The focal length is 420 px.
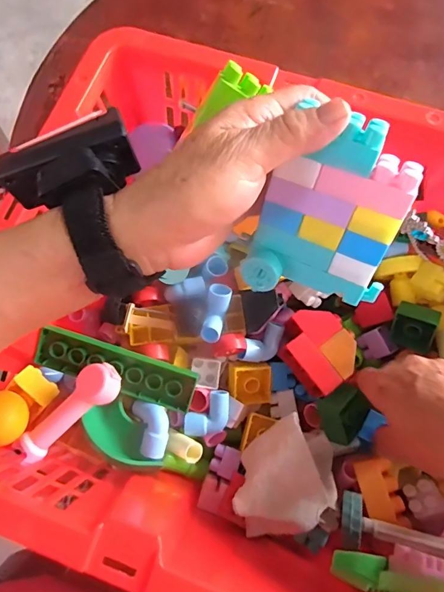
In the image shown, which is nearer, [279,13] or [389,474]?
[389,474]

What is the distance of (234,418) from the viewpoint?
13.62 inches

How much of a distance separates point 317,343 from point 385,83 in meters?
0.367

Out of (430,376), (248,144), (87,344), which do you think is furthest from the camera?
(87,344)

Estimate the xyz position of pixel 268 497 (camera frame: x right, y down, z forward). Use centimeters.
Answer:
(3.2, 14.0, 29.8)

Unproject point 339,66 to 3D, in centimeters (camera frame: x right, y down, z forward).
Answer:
(14.6, -28.8, 52.2)

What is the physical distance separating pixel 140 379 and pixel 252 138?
0.206m

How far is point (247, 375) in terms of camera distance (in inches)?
13.92

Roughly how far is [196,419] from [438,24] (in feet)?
1.885

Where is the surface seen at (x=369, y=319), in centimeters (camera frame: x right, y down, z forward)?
(12.6, 2.0, 36.7)

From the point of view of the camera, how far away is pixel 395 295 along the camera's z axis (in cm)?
36.9

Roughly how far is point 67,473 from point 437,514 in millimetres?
273

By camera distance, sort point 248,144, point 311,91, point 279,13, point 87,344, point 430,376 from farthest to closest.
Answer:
1. point 279,13
2. point 87,344
3. point 430,376
4. point 311,91
5. point 248,144

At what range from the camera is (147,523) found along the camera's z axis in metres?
0.288

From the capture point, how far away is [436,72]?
1.688 feet

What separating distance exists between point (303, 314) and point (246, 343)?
0.172ft

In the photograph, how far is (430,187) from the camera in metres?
0.347

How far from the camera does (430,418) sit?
0.841ft

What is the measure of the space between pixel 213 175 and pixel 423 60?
0.480m

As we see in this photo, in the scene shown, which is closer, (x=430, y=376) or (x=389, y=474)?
(x=430, y=376)

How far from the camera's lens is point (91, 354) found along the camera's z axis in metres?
0.329

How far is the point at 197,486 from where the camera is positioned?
1.127 ft
